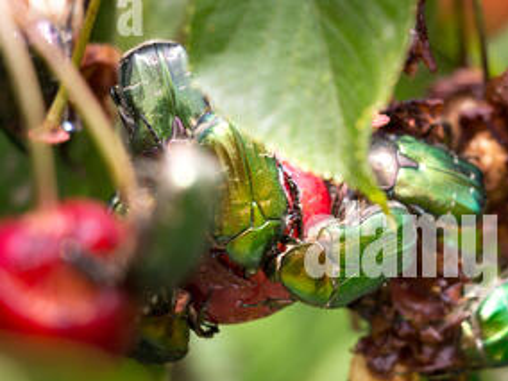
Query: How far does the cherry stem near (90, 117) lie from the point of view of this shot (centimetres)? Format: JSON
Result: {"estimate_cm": 18.9}
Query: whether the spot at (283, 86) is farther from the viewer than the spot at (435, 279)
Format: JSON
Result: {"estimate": false}
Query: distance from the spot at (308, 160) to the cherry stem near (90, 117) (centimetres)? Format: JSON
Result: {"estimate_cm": 2.7}
